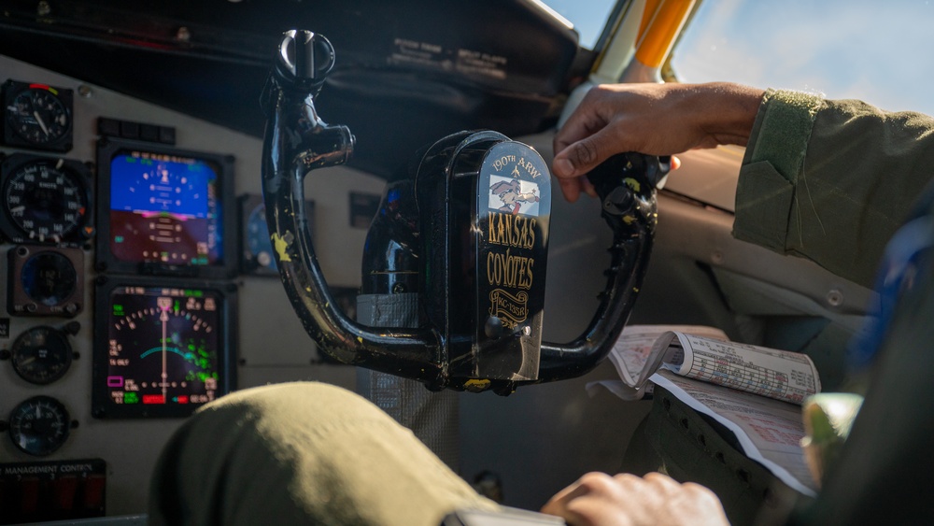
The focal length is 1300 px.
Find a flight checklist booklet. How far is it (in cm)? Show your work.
Location: (725, 389)
Endpoints: (620, 334), (803, 430)
Span in the image = √((803 − 620)² + (430 − 334)²) = 207 px
Real span ≈ 17.4 cm
Depth = focal length × real span ÷ span in the image = 1300 × 17.4 ÷ 207 = 109.3 cm
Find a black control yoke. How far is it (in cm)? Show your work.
Location: (450, 237)
Endpoints: (262, 156), (624, 321)
Span in the image = √((624 − 262)² + (321 − 156)²) = 398 px
Real span ≈ 30.0 cm
Depth = focal length × real span ÷ span in the image = 1300 × 30.0 ÷ 398 = 98.0 cm
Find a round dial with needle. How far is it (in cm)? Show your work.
Location: (39, 425)
Endpoints: (12, 439), (67, 411)
Span in the image = √((67 − 12)² + (439 − 411)²) = 62 px
Real span ≈ 6.4 cm
Depth = focal length × real span ÷ span in the image = 1300 × 6.4 ÷ 62 = 134.2 cm
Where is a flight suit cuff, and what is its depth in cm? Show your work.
Location: (772, 166)
Endpoints: (756, 243), (791, 92)
Span in the image = √((791 − 756)² + (243 − 92)²) = 155 px
Real span ≈ 12.7 cm
Depth = focal length × real span ÷ span in the image = 1300 × 12.7 ÷ 155 = 106.5 cm
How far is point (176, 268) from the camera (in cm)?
145.1
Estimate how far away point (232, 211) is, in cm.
150.9
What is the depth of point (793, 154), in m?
1.05
